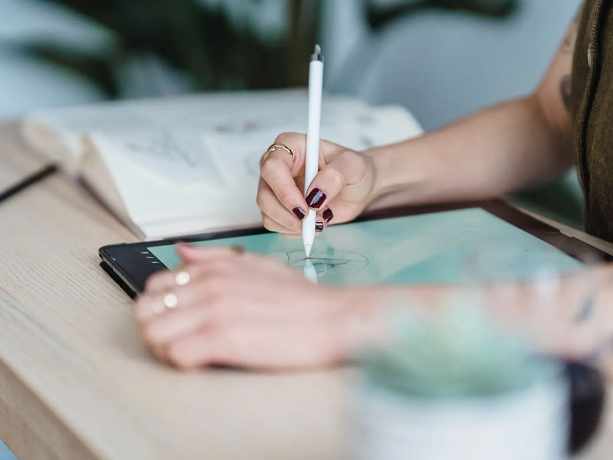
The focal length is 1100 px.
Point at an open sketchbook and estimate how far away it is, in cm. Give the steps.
Location: (194, 151)
Edges: (37, 148), (417, 127)
Apparent size = √((417 − 37)² + (148 − 127)²) = 381 px
True size ≈ 36.1 cm
Depth = focal length × true size / apparent size = 1100 × 36.1 / 381 = 104.2 cm
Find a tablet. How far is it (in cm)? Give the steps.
Location: (386, 249)
Edges: (103, 260), (603, 253)
Apparent size = √((603 − 103)² + (260 − 253)²) = 500 px
True size ≈ 37.4 cm
Depth = focal length × true size / apparent size = 1100 × 37.4 / 500 = 82.3 cm
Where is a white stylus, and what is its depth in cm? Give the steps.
Location: (313, 140)
Edges: (308, 256), (317, 45)
Apparent size = √((317 − 308)² + (256 − 45)²) = 211 px
True size ≈ 16.2 cm
Depth = focal length × true size / apparent size = 1100 × 16.2 / 211 = 84.5 cm
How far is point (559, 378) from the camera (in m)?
0.51
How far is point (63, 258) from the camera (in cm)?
85.3
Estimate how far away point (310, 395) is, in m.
0.65
